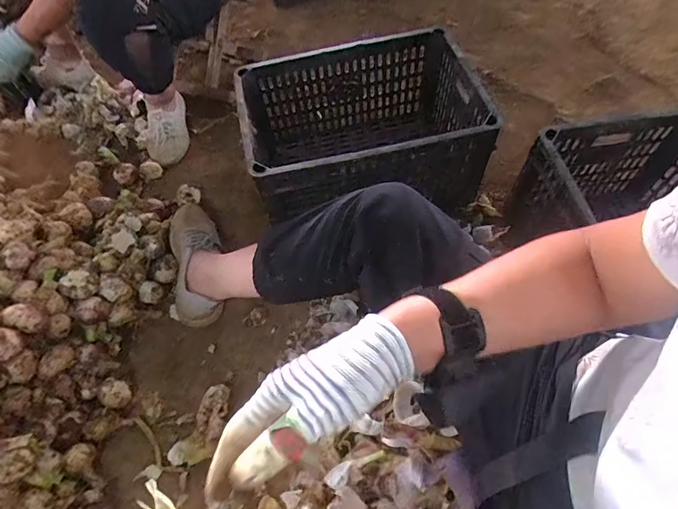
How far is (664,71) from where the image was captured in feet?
2.810

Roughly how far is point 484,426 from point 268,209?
0.464 metres

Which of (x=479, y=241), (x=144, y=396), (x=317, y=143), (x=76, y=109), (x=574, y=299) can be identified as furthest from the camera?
(x=76, y=109)

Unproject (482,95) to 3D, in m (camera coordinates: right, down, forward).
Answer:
(0.229, -0.255, 0.660)

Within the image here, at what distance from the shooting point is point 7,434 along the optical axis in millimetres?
586

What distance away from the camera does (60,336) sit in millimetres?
651

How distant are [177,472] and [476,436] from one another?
1.522 ft

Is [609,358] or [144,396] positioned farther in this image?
[144,396]

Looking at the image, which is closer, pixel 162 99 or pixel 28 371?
pixel 28 371

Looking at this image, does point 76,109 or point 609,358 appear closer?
point 609,358

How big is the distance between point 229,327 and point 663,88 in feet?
3.265

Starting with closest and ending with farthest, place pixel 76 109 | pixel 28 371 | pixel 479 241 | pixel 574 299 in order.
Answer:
pixel 574 299, pixel 28 371, pixel 479 241, pixel 76 109

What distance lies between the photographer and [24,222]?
2.198 feet

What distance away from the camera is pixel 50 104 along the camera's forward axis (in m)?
1.035

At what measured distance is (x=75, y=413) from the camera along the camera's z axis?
0.654 metres

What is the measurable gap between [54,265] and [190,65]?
0.601 meters

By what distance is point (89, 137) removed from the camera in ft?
3.160

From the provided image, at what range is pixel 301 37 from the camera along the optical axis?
120.6 cm

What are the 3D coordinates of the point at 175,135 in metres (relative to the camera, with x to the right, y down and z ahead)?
(-0.367, -0.267, 0.927)

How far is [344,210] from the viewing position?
53.0 cm

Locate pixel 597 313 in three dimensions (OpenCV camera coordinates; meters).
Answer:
(0.214, 0.049, 0.342)

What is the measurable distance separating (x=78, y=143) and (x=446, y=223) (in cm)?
90.0

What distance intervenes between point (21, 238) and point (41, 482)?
36.4 centimetres
